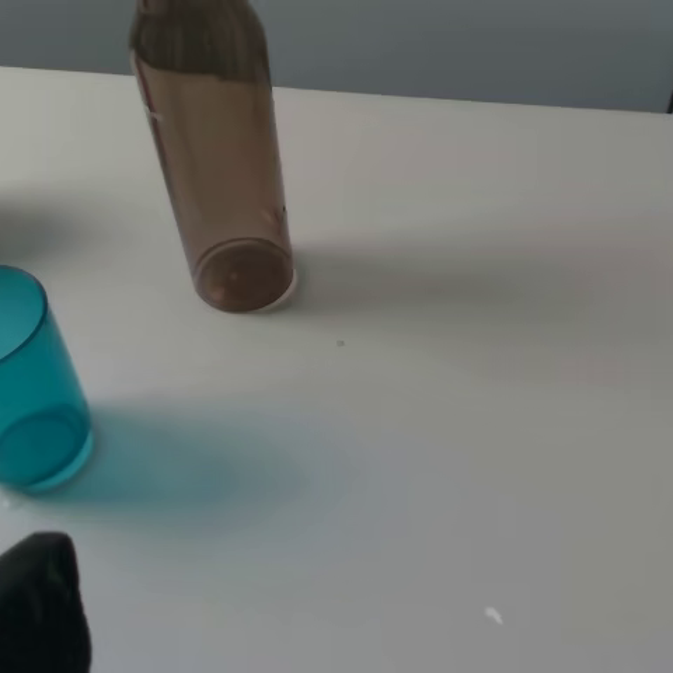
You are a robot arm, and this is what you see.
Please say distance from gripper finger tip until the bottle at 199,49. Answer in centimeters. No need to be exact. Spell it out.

thirty-two centimetres

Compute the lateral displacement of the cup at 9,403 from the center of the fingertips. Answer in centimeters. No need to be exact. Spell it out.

left sixteen centimetres

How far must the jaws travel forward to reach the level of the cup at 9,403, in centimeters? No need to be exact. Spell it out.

twenty-four centimetres

